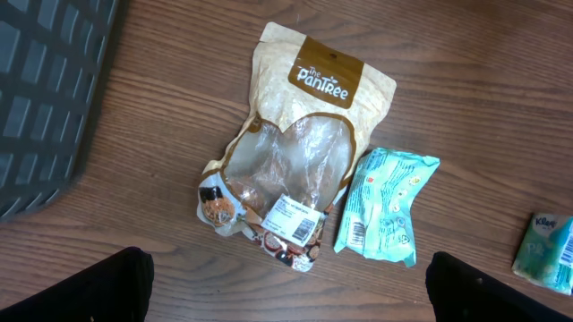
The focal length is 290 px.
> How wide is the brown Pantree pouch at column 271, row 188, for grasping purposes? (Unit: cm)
11.9
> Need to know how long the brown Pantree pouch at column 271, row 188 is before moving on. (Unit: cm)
21.2
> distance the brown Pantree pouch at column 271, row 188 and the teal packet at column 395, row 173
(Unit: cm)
12.2
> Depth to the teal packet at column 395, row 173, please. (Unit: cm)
28.6
